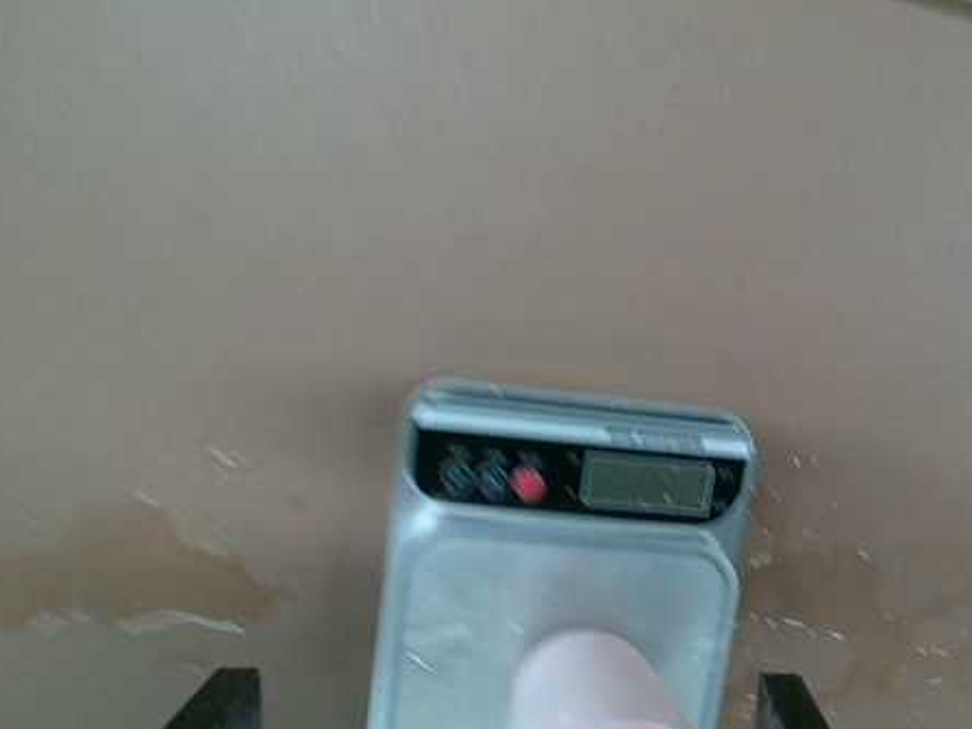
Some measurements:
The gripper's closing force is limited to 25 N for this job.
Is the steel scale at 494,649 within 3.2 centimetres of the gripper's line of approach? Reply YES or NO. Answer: NO
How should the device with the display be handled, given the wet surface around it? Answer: Lift it level and keep water away from its buttons and display.
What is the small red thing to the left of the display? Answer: A round red button
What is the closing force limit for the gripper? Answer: 25 N
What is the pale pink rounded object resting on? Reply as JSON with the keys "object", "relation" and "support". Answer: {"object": "pale pink rounded object", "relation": "on", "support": "digital scale"}
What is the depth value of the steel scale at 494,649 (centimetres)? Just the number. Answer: 34.7
